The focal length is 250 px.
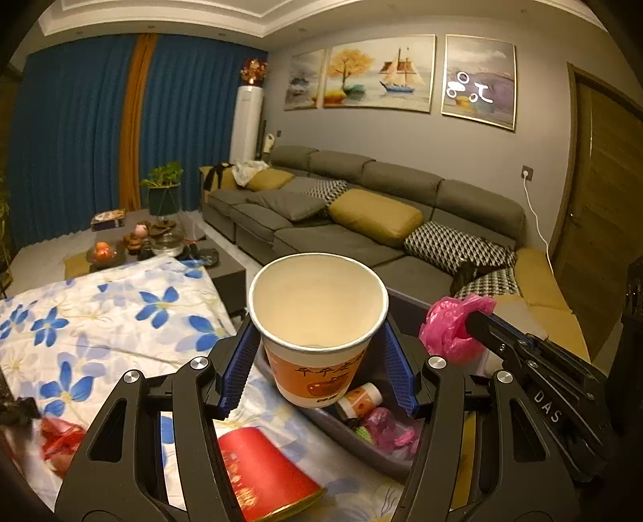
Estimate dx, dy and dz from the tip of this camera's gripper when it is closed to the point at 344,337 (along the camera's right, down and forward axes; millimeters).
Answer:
(16, 15, 13)

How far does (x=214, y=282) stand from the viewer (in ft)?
2.97

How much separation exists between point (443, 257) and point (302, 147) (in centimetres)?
192.3

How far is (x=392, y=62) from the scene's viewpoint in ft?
5.30

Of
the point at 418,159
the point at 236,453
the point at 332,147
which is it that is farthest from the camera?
the point at 332,147

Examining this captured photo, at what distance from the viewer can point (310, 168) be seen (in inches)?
90.77

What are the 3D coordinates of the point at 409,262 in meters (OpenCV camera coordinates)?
(0.510, 0.040, 1.315)

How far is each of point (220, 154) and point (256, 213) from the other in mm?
1834

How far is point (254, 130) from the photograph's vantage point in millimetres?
2866

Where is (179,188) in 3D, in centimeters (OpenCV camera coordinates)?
(-72.9, -35.1, 110.5)

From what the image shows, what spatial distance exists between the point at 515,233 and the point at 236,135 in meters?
3.23

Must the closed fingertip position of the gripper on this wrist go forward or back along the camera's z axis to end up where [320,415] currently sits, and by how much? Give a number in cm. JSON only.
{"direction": "forward", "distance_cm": 5.2}

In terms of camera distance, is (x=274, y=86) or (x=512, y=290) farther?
(x=274, y=86)

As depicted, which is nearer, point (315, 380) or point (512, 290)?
point (315, 380)

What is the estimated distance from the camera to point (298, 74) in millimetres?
2408

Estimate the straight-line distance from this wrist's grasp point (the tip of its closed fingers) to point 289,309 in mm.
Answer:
21

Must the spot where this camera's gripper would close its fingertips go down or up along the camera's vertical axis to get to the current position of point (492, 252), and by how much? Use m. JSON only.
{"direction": "up", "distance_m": 0.051}

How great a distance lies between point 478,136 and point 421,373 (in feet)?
6.37

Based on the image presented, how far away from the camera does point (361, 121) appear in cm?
202.6

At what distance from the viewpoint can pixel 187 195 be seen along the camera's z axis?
2.86m

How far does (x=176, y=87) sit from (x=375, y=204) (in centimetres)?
281.3

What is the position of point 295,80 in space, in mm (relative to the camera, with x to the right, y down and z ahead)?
(-292, -2170, 2466)

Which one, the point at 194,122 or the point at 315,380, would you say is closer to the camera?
the point at 315,380

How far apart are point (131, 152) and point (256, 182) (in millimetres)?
1700

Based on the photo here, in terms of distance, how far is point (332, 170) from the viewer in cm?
212.0

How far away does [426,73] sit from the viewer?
4.757 ft

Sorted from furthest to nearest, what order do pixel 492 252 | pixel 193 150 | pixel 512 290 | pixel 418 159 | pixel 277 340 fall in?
pixel 193 150 → pixel 418 159 → pixel 492 252 → pixel 512 290 → pixel 277 340
